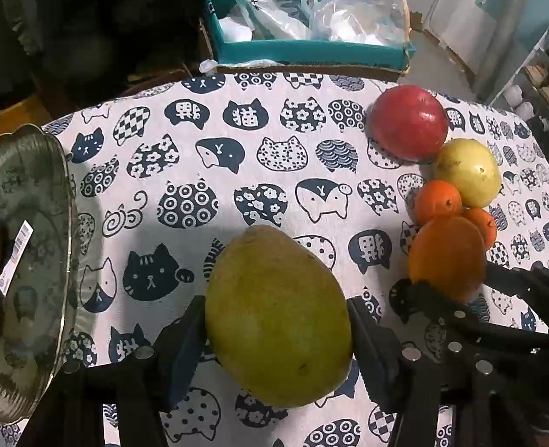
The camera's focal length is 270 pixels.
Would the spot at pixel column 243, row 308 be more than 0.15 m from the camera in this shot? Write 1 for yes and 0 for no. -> 0
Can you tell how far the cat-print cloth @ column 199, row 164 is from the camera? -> around 0.183 m
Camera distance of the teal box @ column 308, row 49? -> around 0.332 m
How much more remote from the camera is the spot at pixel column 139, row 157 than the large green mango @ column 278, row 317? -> around 0.097 m
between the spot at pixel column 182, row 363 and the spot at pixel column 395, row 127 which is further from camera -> the spot at pixel column 395, row 127
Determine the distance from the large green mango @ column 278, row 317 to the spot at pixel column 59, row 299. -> around 0.186 m
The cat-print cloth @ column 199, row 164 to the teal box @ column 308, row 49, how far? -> around 0.282 m
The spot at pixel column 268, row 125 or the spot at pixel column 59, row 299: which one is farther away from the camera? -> the spot at pixel column 268, row 125
